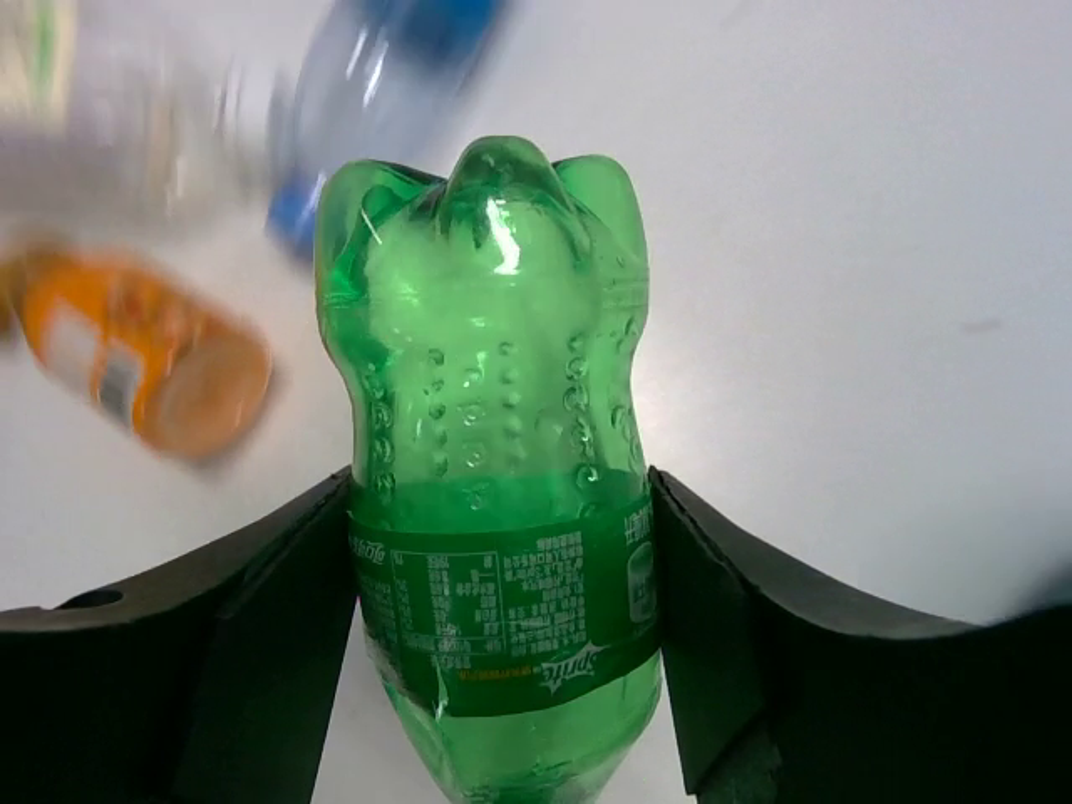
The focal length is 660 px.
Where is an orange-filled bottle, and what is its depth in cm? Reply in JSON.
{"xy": [180, 372], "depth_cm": 25.0}
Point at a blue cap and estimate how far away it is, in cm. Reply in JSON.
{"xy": [292, 213], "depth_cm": 27.8}
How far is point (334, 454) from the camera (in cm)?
31.0
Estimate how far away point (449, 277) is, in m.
0.109
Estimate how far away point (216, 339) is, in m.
0.263
